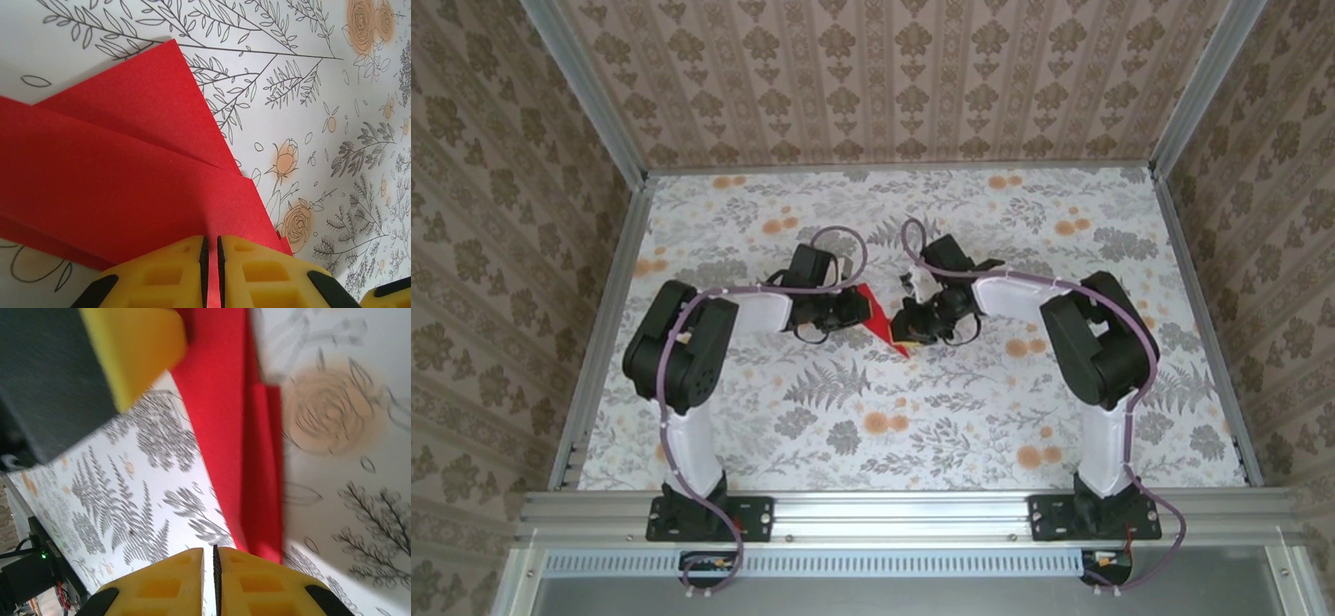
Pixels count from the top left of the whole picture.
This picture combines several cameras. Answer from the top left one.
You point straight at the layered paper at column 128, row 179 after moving 0.025 m to the left and 0.034 m up.
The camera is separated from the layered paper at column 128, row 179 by 0.072 m.
